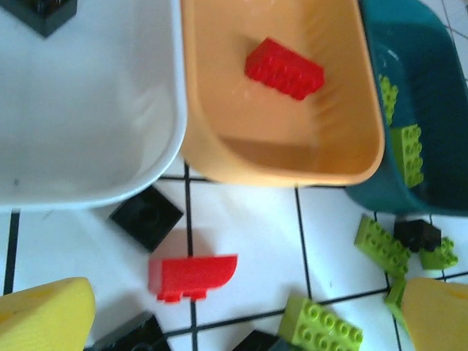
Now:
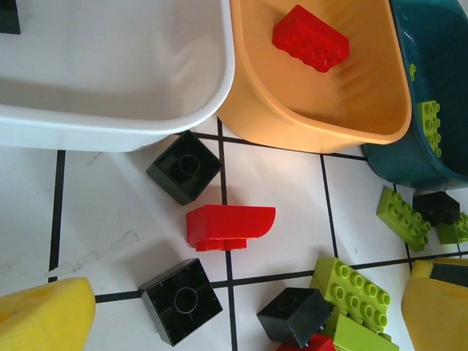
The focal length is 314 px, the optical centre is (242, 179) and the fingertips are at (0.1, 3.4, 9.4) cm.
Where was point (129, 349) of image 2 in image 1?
out of view
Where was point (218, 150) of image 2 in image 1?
[184, 192]
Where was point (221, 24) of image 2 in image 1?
[173, 79]
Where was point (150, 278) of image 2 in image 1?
[106, 334]
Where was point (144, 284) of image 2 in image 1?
[99, 340]
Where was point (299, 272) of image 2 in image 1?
[269, 312]
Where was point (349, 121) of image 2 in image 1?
[326, 151]
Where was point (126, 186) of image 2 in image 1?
[84, 237]
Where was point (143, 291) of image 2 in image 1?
out of view
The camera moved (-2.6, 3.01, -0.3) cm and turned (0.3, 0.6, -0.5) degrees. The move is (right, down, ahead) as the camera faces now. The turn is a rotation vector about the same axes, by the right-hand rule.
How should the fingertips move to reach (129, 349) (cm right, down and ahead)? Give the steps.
Match in image 1: out of view, so can't triangulate
Depth by eye ≈ 16.3 cm
Right of the camera = (x - centre x) × depth / focal length = (129 - 242) × 16.3 / 314 = -5.9 cm
Down from the camera = (y - centre y) × depth / focal length = (349 - 179) × 16.3 / 314 = 8.8 cm
From the fingertips = (right, down, depth) - fingertips = (-5.9, 8.8, 16.3) - (0.1, 3.4, 9.4) = (-6.0, 5.4, 6.9) cm
Between the fingers? no
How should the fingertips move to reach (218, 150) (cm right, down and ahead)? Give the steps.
Match in image 1: (184, 192)
Lens distortion: small
With the camera's turn undone = (184, 192) rotated by (-0.3, -0.6, 0.5) degrees = (180, 193)
Shift in y = 193 - 150 = 43 px
Pixels from centre = 193 - 179 = 14 px
Depth = (focal length × move down - pixels from centre × move ahead) / shift = (314 × 3.01 - 14 × (-0.3)) / 43 = (945.14 - (-4.2)) / 43 = 949.34 / 43 = 22.1 cm
Right of the camera = (x - centre x) × depth / focal length = (218 - 242) × 22.1 / 314 = -1.7 cm
Down from the camera = (y - centre y) × depth / focal length = (150 - 179) × 22.1 / 314 = -2.0 cm
From the fingertips = (right, down, depth) - fingertips = (-1.7, -2.0, 22.1) - (0.1, 3.4, 9.4) = (-1.8, -5.4, 12.7) cm
Between the fingers? no
